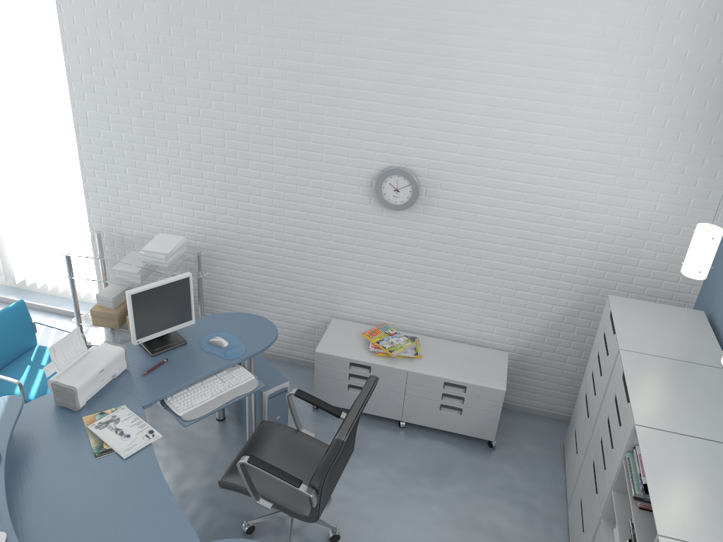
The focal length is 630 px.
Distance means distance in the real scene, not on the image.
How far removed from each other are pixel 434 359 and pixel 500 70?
71.6 inches

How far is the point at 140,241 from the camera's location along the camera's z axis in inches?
175

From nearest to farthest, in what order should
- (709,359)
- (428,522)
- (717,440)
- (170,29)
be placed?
(717,440) < (709,359) < (428,522) < (170,29)

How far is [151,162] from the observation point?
4272 millimetres

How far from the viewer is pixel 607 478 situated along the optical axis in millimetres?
2919

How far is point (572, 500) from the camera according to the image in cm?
357

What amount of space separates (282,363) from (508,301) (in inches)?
69.0

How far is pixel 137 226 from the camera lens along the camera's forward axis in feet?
14.9

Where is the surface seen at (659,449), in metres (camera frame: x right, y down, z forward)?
(1.20, 0.72, 2.51)

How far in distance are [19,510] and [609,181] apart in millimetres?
3340

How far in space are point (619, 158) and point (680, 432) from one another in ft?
5.23

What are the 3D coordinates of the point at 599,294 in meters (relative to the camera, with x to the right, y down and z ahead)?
(1.49, 0.15, 3.92)

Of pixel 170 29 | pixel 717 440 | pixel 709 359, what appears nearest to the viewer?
pixel 717 440

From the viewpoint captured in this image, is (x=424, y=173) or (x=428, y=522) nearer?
(x=428, y=522)

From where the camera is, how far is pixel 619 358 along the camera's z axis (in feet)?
10.2

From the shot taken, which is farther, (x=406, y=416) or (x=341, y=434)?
(x=406, y=416)

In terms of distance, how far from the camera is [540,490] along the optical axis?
3.79m

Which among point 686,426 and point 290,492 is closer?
point 686,426

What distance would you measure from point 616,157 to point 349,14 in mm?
1704

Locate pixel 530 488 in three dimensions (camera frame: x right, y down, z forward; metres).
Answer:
(1.03, 1.32, 3.80)

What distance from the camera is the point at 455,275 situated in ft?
13.4

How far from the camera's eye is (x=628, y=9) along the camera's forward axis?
319 cm

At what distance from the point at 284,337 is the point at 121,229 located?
1.43 m
